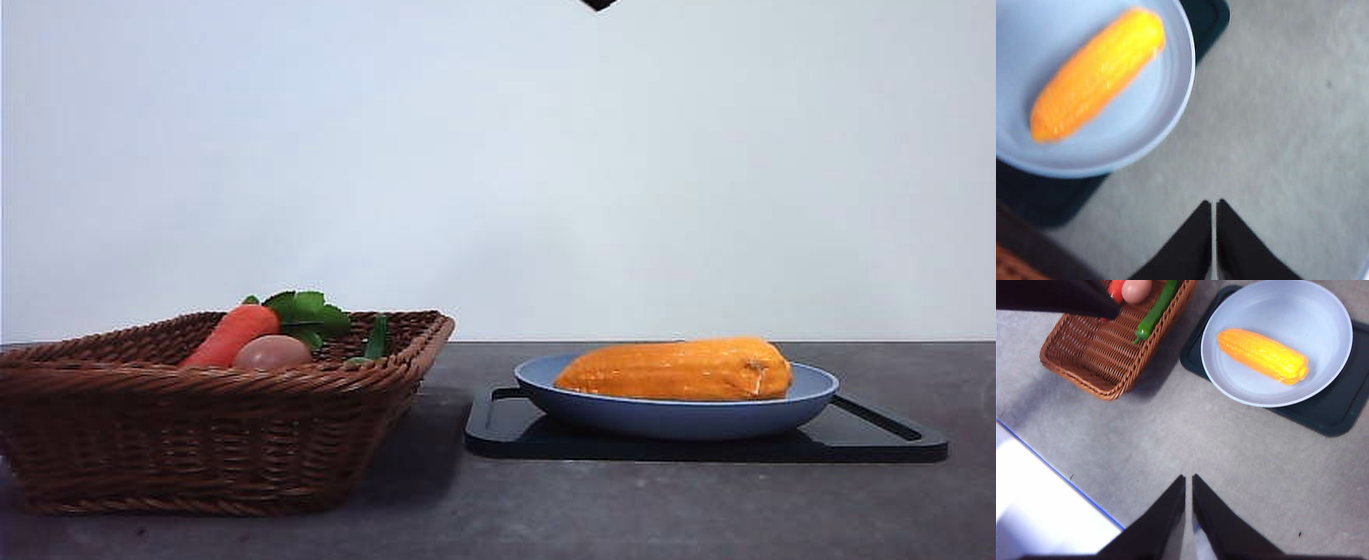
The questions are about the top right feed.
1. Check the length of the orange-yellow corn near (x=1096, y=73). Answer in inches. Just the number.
5.8
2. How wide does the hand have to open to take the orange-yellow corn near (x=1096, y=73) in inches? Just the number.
2.0
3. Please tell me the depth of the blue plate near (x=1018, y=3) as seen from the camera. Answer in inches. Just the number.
13.3
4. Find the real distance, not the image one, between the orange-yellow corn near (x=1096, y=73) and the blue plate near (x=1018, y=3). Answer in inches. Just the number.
4.3
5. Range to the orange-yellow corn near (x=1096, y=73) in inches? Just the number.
12.0
